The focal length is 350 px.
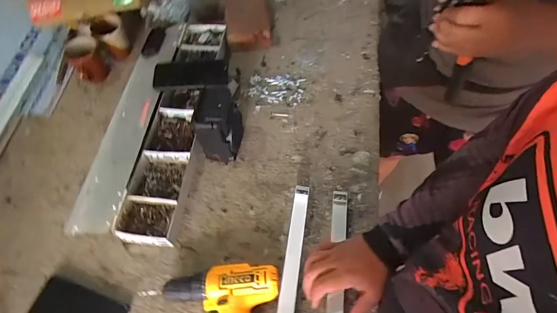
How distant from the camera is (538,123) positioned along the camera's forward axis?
0.933 feet

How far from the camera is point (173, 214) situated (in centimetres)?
65.9

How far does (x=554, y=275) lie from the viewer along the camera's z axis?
21.5 cm

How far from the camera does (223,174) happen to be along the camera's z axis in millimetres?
702

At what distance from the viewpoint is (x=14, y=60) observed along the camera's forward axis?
85.0cm

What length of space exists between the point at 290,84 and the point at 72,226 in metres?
0.529

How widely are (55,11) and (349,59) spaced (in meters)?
0.688

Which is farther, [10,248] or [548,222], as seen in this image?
[10,248]

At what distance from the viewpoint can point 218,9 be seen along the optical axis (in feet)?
2.899

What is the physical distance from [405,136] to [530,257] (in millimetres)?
676

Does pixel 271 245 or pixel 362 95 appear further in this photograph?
pixel 362 95

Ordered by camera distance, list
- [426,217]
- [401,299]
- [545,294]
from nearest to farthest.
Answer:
[545,294] < [401,299] < [426,217]

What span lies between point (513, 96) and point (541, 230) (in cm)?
47.8

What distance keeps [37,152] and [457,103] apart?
863 mm

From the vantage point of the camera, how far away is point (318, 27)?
33.92 inches

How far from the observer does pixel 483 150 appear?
1.453 ft

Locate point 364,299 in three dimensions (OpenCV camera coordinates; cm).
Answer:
(12.3, 20.6, 50.2)

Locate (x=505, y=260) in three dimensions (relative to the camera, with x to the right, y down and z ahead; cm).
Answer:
(16.4, 7.5, 25.6)

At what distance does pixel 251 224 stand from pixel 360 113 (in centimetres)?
33.4

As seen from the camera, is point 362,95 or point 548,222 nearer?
point 548,222

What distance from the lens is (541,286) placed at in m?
0.224

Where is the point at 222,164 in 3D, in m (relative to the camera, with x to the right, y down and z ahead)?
(-0.116, 0.017, 0.712)

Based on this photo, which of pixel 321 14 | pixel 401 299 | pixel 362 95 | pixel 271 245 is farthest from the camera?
pixel 321 14
